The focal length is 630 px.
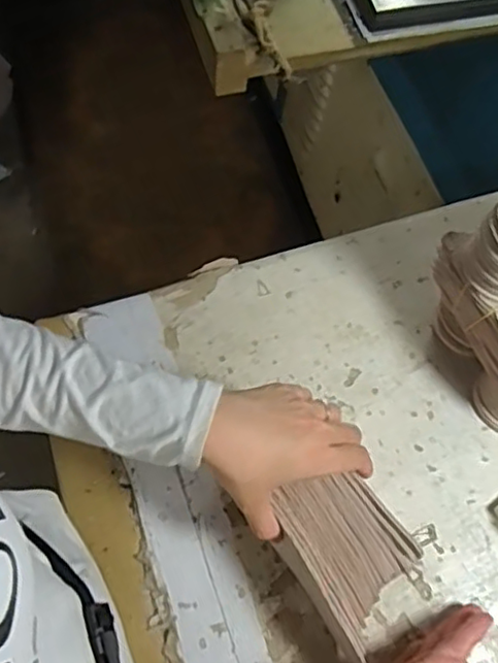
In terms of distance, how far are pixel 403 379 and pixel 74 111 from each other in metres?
1.36

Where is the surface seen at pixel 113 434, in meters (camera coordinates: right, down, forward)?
(-0.087, 0.064, 0.414)

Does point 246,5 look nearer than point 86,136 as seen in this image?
Yes

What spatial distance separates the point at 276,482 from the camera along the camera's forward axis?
1.413 ft

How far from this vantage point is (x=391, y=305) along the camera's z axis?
62.2 centimetres

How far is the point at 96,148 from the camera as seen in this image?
162.1 centimetres

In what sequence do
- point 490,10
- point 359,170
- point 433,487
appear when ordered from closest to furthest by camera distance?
point 433,487 < point 490,10 < point 359,170

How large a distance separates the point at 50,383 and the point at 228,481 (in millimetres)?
130

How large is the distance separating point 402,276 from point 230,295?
0.570 ft

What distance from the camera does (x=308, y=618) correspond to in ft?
1.68

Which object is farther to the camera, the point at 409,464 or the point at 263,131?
the point at 263,131

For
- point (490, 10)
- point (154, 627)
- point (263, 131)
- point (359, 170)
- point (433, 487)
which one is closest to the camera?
point (154, 627)

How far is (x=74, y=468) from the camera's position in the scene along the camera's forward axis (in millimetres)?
541

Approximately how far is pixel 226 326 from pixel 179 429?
211 mm

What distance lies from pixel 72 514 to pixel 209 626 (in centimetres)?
13.6

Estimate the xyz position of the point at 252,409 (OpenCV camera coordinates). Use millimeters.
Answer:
(2, 50, 427)

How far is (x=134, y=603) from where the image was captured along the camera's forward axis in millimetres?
507

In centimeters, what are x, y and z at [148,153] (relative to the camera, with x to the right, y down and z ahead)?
(-26.7, -47.6, 162.8)

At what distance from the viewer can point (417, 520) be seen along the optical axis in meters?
0.54

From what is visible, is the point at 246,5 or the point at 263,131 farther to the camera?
the point at 263,131

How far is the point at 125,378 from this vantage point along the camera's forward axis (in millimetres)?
413

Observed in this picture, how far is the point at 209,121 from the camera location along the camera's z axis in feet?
5.38

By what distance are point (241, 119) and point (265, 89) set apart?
0.12m
